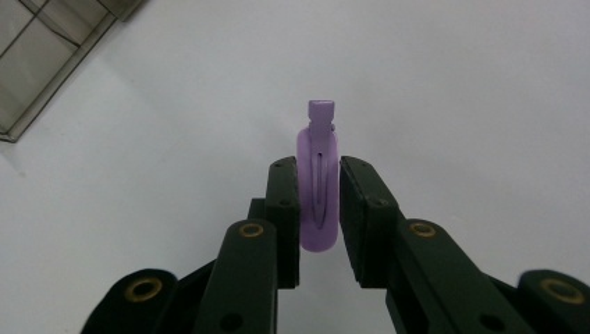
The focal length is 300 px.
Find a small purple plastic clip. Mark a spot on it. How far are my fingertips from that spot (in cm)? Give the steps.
Where the fingertips would meet: pixel (318, 184), depth ≈ 11.2 cm
Small purple plastic clip: pixel (316, 138), depth ≈ 9.4 cm
Forward = object depth - fingertip depth = 9.4 - 11.2 = -1.8 cm
Right of the fingertips ≈ -0.2 cm
Down from the fingertips ≈ -1.5 cm
Distance = √(forward² + right² + down²) = √((-1.8)² + (-0.2)² + (-1.5)²) = 2.4 cm
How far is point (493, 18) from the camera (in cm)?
15.0
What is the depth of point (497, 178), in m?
0.140
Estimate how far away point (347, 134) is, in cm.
15.0
